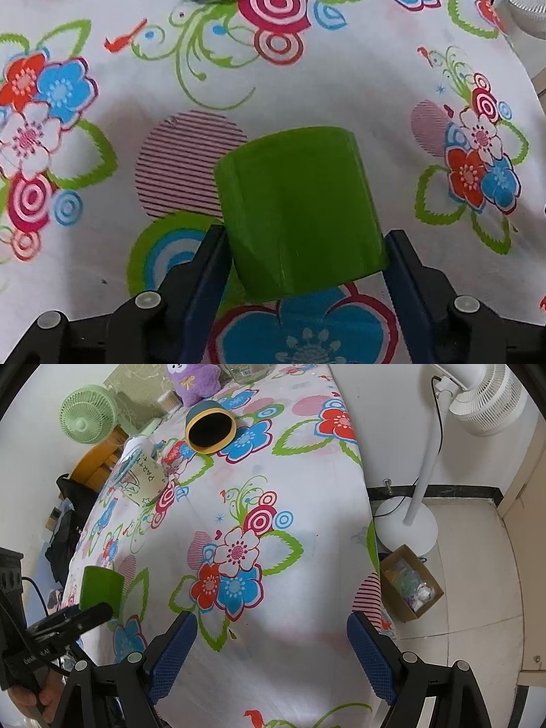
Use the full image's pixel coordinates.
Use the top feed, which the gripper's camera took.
width of the green cup @ (296, 210) (cm):
4.6
far object the flowered tablecloth @ (72, 30) vs the green cup @ (296, 210):
flowered tablecloth
true distance the green cup @ (296, 210) to the flowered tablecloth @ (72, 30) (cm):
18.0
